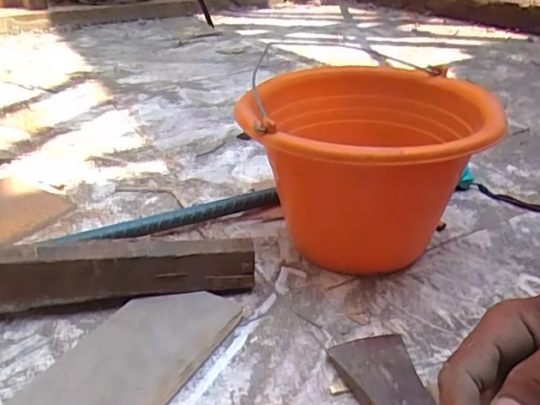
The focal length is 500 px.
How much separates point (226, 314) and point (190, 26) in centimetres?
131.9

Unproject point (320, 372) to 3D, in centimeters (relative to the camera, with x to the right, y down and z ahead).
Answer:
(4.1, 13.9, 40.7)

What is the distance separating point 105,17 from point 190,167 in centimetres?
112.8

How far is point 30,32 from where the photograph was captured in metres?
1.679

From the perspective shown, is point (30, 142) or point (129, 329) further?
point (30, 142)

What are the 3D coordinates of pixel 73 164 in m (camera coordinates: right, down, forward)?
(-0.299, -0.058, 0.757)

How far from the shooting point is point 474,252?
1.770 feet

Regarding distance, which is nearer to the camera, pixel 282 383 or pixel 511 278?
pixel 282 383

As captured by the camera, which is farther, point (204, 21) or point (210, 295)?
point (204, 21)

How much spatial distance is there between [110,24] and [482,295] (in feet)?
4.917

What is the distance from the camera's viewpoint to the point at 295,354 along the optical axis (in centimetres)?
42.4

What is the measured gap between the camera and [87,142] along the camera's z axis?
82.8 cm

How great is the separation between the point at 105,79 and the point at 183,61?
210 millimetres

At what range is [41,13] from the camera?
173.4cm

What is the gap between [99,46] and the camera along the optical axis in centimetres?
145.8

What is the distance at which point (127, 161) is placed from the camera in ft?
2.518

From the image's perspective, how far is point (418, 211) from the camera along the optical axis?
1.586 feet

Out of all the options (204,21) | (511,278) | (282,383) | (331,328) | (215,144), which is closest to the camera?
(282,383)

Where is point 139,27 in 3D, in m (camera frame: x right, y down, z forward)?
(-0.407, -0.543, 1.548)

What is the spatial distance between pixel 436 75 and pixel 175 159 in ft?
1.326

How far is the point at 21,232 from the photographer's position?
23.22 inches

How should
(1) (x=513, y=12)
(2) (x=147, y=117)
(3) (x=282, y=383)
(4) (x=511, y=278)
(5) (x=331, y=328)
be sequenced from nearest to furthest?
(3) (x=282, y=383)
(5) (x=331, y=328)
(4) (x=511, y=278)
(2) (x=147, y=117)
(1) (x=513, y=12)

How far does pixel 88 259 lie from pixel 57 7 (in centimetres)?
153.8
